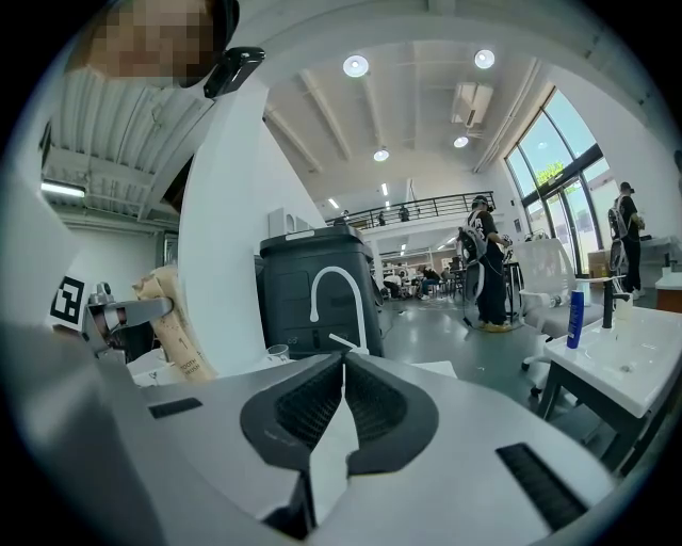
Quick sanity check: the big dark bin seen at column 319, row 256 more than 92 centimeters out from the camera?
No
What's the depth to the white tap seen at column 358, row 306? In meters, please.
0.408 meters
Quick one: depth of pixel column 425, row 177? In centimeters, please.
481.4 centimeters
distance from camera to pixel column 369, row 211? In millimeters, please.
5785 millimeters
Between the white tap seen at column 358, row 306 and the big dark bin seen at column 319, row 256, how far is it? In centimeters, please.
36.6 centimeters
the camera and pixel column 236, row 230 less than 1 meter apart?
Yes
